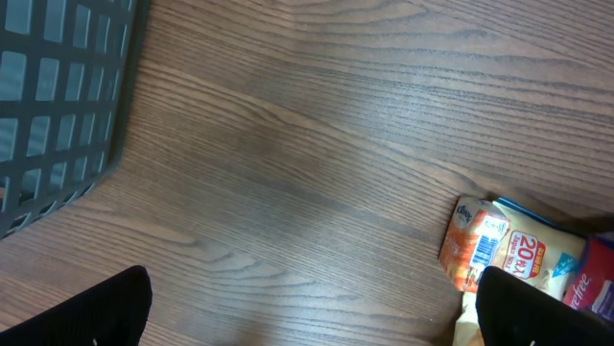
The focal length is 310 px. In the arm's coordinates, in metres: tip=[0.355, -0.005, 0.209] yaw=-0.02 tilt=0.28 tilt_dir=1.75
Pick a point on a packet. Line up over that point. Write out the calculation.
Packet: pixel (589, 296)
Going straight down, the gripper lands at: (320, 168)
Error right in the picture ≈ 0.220 m
Error up in the picture ≈ -0.089 m
Picture right, in the arm's axes = (cos(yaw), sin(yaw)) = (cos(-0.02), sin(-0.02)) = (1.000, -0.020)
Picture up, in the arm's axes = (-sin(yaw), cos(yaw)) = (0.020, 1.000)
Move = error right × picture right + error up × picture up = 0.220 × (1.000, -0.020) + (-0.089) × (0.020, 1.000) = (0.218, -0.093) m
Target = tip + move = (0.355, -0.005) + (0.218, -0.093) = (0.573, -0.098) m
Distance to move = √(0.218² + (-0.093)²) = 0.237 m
Lined up to begin with (within 0.02 m)? 0.237 ≥ 0.02, so no
